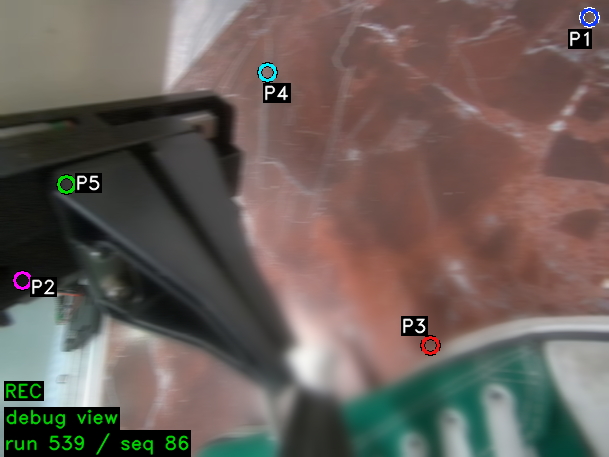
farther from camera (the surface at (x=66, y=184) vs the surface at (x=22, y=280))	the surface at (x=22, y=280)
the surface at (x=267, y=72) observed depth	324 mm
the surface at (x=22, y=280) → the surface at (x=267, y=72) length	306 mm
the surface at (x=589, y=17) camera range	151 mm
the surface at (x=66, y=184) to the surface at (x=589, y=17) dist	260 mm
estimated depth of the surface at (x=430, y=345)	141 mm
